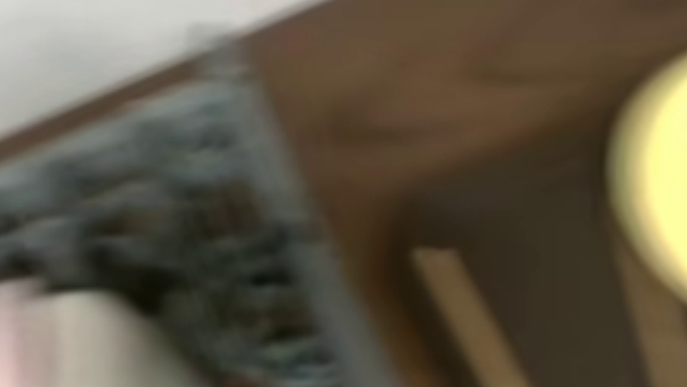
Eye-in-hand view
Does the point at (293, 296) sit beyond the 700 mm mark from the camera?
Nope

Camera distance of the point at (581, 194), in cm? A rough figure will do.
About 44 cm

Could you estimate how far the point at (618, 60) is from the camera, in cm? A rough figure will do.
About 49 cm

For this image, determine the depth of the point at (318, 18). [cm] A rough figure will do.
About 53 cm

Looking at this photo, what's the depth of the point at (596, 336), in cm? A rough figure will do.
About 40 cm

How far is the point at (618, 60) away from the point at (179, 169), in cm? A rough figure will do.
About 25 cm

